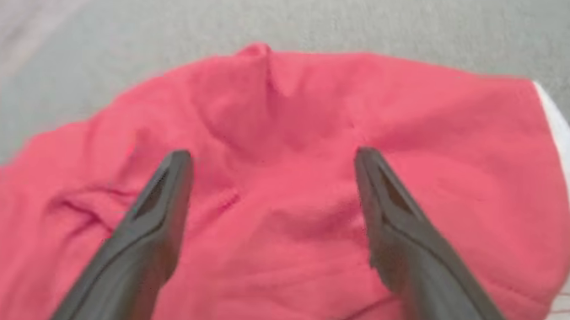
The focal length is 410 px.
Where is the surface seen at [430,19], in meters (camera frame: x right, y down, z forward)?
(0.092, -0.089, 0.257)

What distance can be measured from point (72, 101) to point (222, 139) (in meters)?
0.124

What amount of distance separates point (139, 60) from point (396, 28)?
0.162 m

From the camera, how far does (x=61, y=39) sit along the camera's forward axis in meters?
0.277

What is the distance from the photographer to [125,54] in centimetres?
25.7

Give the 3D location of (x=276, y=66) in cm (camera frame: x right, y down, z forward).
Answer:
(-0.4, -3.9, 16.9)

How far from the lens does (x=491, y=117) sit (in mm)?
149

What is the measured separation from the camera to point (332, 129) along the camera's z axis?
0.550ft

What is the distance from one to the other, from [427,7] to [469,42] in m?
0.046

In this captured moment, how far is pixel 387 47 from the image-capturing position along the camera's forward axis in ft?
0.784

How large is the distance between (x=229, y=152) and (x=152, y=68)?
11.1 cm

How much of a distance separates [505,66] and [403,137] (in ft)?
0.362

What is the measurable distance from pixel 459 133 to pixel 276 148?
69 mm

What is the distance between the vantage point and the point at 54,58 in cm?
26.3

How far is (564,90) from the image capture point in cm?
20.8

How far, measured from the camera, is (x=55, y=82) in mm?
247

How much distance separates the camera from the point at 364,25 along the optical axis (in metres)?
0.257

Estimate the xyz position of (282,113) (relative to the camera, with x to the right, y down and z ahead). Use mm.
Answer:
(-1, -19, 167)
